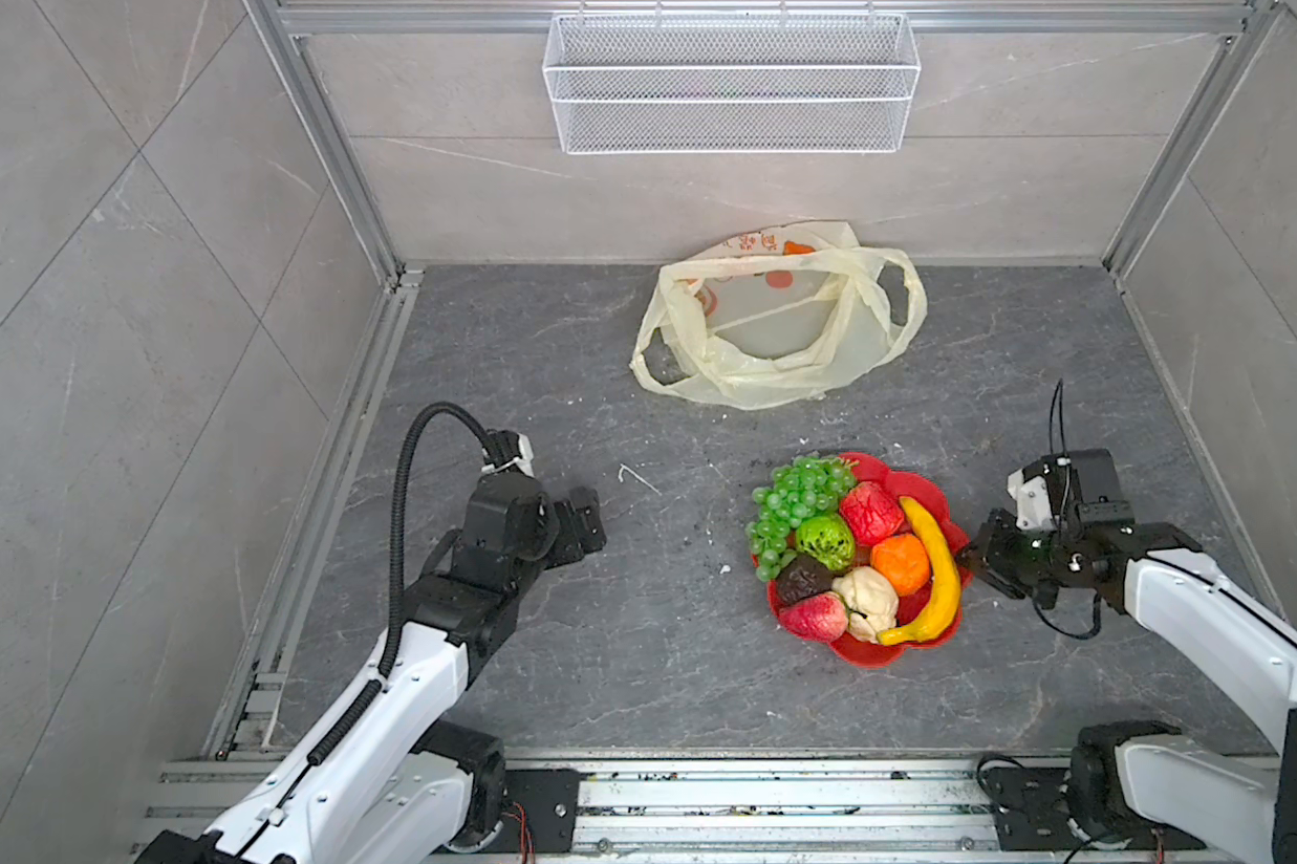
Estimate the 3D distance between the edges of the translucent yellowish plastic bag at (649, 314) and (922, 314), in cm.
37.7
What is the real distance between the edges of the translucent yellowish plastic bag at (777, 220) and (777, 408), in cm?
30.1
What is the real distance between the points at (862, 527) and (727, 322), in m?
0.38
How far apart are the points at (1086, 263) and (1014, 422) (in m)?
0.37
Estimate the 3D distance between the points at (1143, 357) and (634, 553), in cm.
83.0
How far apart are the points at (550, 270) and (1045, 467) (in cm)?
79.5
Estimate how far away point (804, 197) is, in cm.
117.0
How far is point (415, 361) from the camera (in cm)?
111.0
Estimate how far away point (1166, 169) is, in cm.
110.4
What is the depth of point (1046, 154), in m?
1.10
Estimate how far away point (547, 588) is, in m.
0.90
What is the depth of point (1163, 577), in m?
0.58
